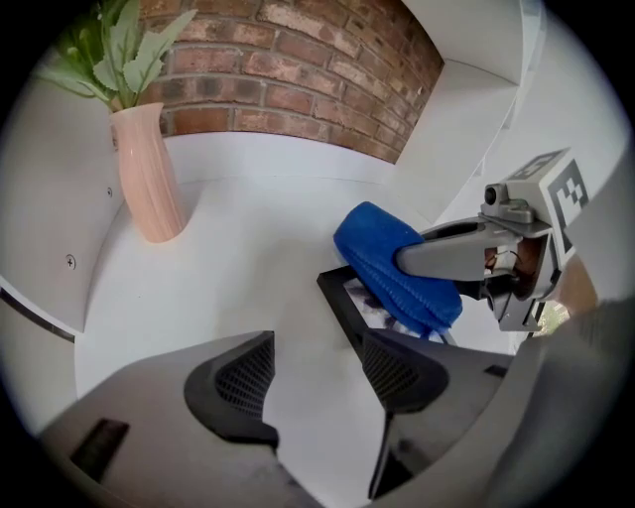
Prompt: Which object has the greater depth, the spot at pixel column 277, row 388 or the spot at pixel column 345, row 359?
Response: The spot at pixel column 345, row 359.

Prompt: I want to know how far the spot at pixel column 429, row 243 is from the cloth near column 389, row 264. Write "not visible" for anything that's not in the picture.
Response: About 3.9cm.

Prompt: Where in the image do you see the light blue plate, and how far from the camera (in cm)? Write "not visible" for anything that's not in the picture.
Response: not visible

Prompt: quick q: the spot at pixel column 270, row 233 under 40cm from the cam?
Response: Yes.

